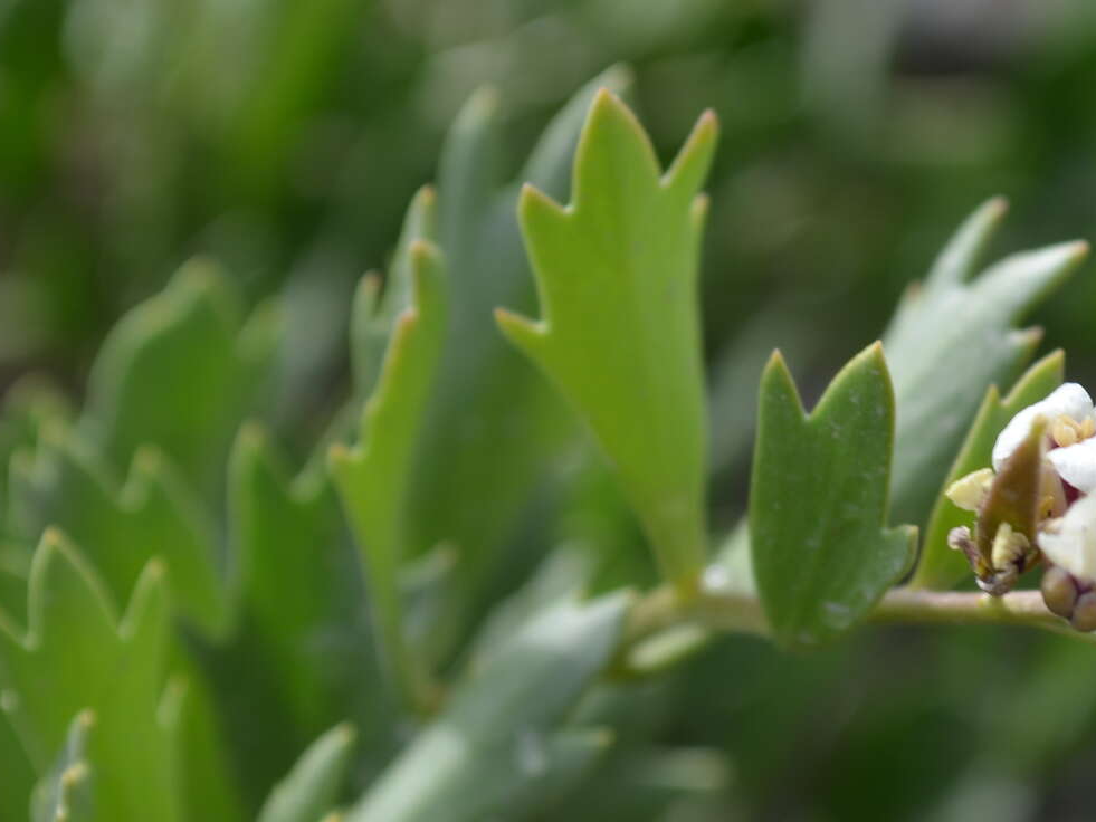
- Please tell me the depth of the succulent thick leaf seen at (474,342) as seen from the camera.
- 18.8 centimeters
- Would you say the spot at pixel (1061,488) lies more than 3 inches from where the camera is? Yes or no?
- yes
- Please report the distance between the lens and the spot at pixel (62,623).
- 16.8 centimeters
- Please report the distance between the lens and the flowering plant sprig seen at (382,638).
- 18.1 centimeters
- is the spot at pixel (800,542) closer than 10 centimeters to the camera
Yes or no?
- no
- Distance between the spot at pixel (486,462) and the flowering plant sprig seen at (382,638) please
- 1.9 centimeters
